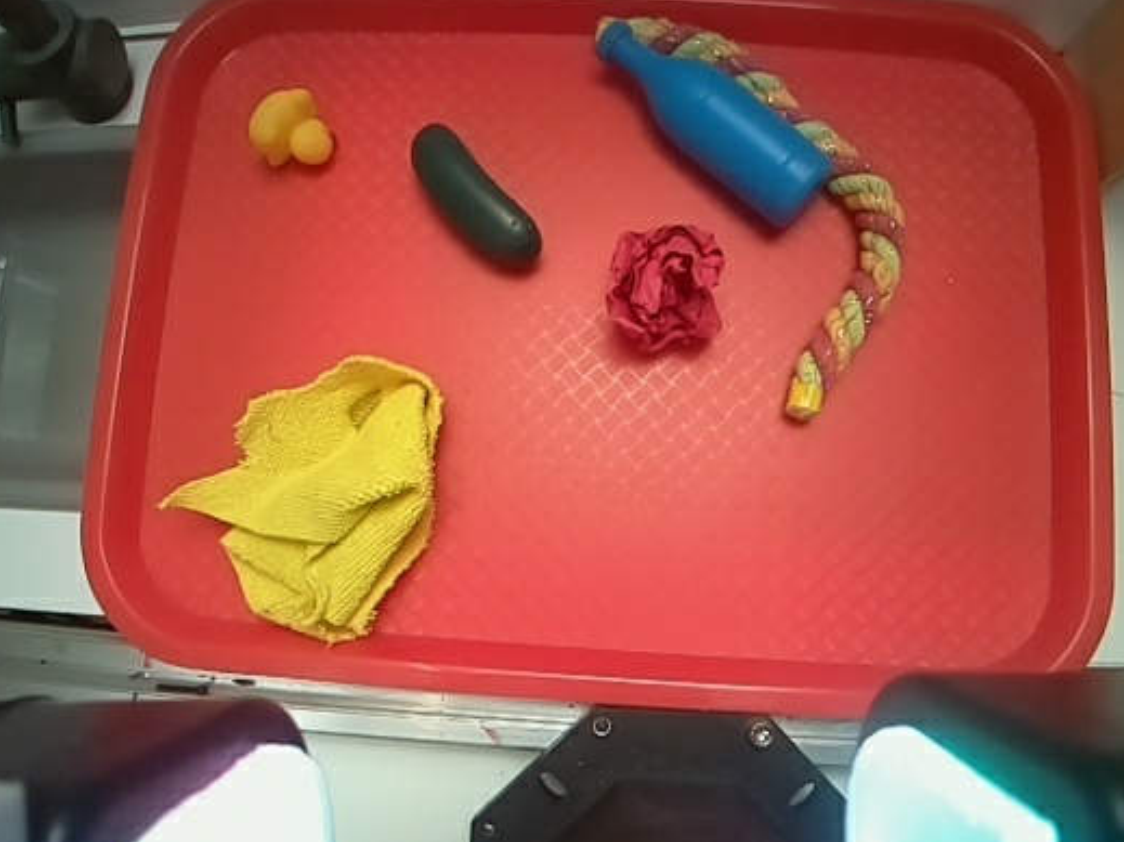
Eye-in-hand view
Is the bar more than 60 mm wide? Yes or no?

no

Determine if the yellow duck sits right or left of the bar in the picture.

left

